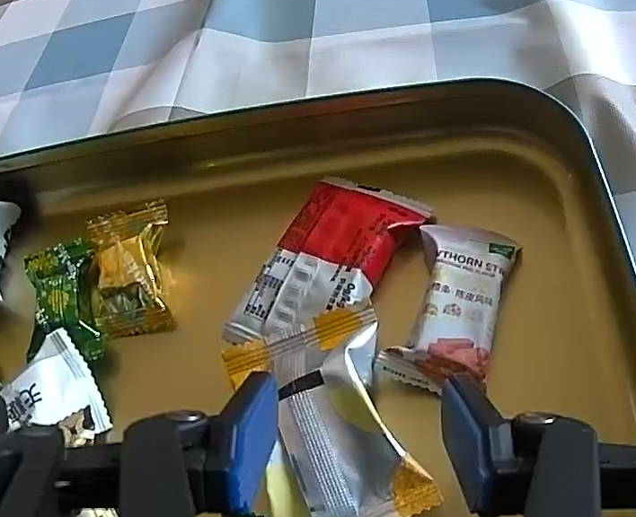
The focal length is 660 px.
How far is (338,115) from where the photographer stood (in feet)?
0.818

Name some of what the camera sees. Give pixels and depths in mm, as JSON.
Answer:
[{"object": "silver-and-yellow packet", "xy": [335, 442], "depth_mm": 190}, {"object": "hawthorn-strip packet", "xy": [461, 300], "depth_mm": 209}]

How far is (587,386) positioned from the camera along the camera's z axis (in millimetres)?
195

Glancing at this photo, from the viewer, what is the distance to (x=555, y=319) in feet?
0.692

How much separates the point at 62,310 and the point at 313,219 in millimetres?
100

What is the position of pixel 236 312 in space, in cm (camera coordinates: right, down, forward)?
(-2.9, 1.9, 23.6)

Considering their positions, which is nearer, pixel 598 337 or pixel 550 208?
pixel 598 337

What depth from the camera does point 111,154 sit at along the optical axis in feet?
0.884

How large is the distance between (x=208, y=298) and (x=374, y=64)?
14.9 cm

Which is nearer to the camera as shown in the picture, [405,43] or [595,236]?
[595,236]

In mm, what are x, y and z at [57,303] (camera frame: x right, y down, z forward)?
(-98, 18, 239)

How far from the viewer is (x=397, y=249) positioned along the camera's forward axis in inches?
9.39

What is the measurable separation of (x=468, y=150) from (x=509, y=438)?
6.97 inches

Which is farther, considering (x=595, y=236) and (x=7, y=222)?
(x=7, y=222)

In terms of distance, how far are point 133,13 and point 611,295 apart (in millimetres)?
340

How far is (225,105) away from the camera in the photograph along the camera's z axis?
315mm

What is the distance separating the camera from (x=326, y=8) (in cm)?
36.1

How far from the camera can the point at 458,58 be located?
1.025 feet
